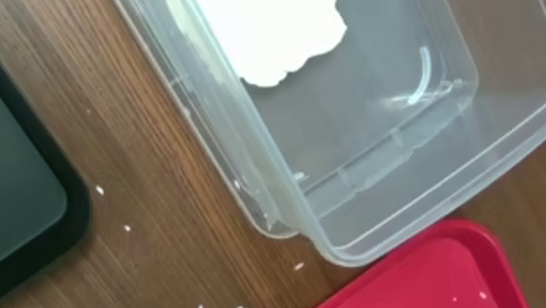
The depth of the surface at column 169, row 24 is 32.3 cm.
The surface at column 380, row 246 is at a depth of 27.4 cm.
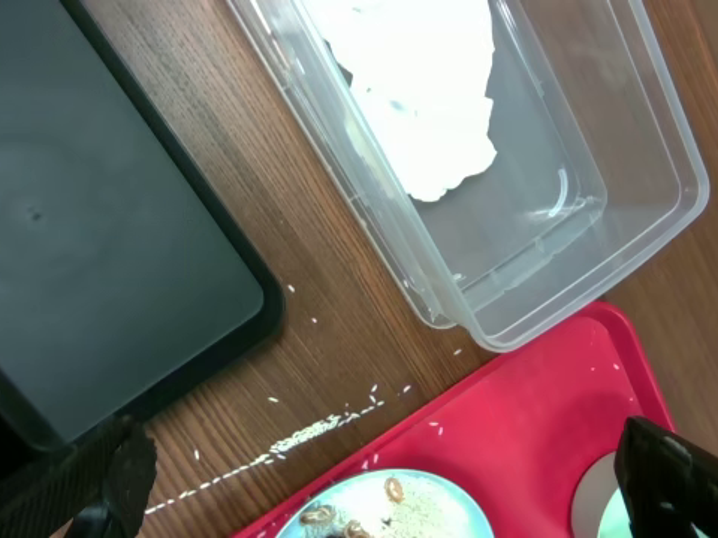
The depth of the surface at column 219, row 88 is 31.7 cm.
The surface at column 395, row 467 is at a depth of 35.9 cm.
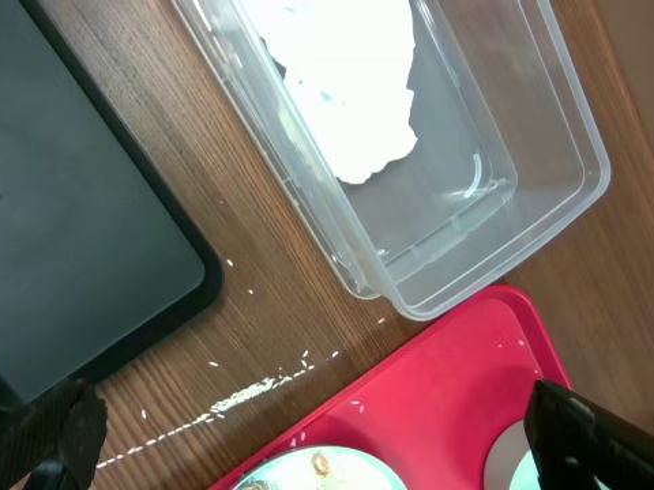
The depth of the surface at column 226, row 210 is 32.8 cm.
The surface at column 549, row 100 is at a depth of 31.4 cm.
